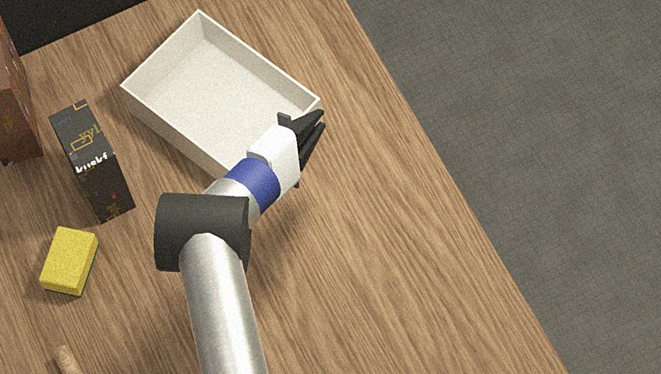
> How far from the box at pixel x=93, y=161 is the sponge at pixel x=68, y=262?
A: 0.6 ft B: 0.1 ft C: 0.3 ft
A: 0.6 ft
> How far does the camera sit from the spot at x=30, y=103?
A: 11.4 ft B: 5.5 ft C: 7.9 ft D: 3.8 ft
C: 7.9 ft
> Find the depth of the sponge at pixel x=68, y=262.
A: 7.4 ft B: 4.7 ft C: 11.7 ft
A: 7.4 ft
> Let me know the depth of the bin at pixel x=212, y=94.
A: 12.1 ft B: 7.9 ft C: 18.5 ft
B: 7.9 ft
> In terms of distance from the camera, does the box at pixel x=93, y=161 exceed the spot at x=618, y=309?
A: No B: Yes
A: No
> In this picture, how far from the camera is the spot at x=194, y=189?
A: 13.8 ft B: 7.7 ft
B: 7.7 ft
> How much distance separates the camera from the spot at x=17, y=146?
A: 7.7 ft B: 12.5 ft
A: 7.7 ft
